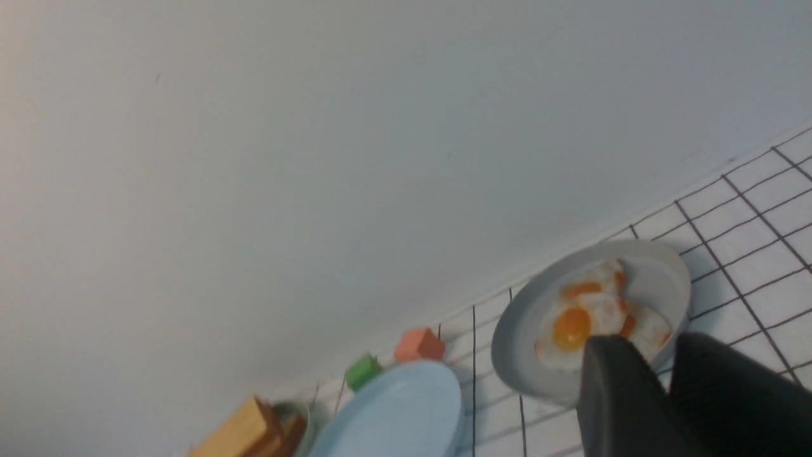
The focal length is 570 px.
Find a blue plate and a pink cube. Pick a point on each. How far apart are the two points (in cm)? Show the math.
Blue plate: at (398, 421), depth ≈ 57.6 cm
Pink cube: at (421, 346), depth ≈ 60.7 cm
Gap in the image plane ≈ 7.2 cm
Depth gap = 60.7 − 57.6 = 3.1 cm
Total distance = √(gap in the image plane² + depth gap²) = √(7.2² + 3.1²) = 7.8 cm
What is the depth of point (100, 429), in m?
0.875
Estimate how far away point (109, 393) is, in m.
0.827
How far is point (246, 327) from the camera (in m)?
0.734
